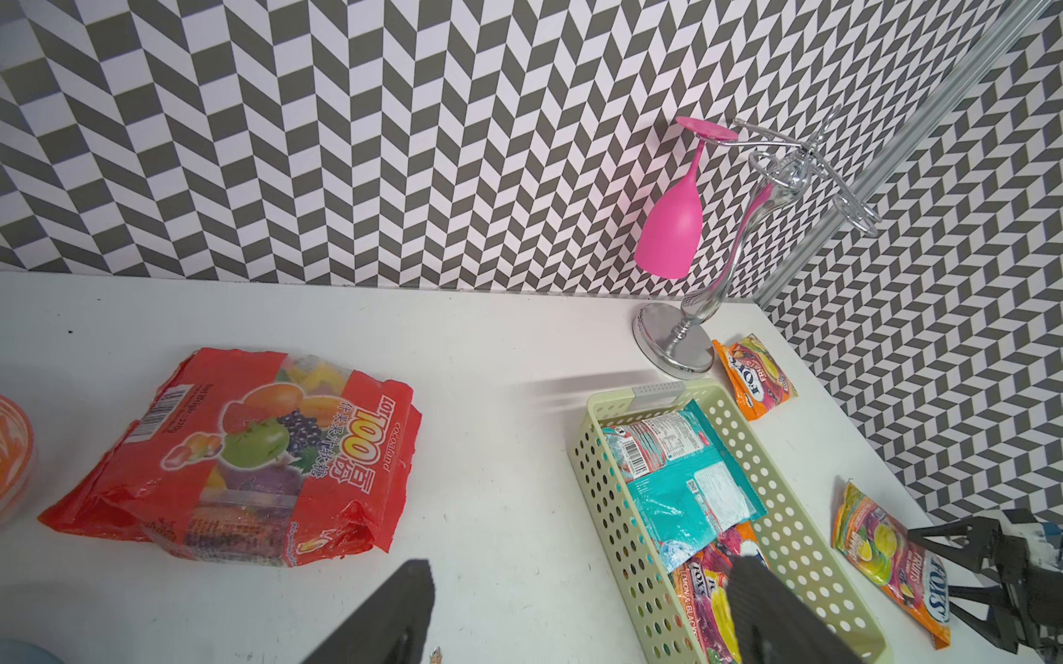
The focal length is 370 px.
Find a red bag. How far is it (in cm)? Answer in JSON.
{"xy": [260, 468], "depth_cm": 25.9}
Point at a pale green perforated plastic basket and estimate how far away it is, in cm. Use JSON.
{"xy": [803, 561], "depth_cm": 40.3}
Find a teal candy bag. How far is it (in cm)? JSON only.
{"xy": [695, 496], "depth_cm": 38.0}
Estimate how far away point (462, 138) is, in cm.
39.4
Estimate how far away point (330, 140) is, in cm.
35.5
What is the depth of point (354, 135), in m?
0.36
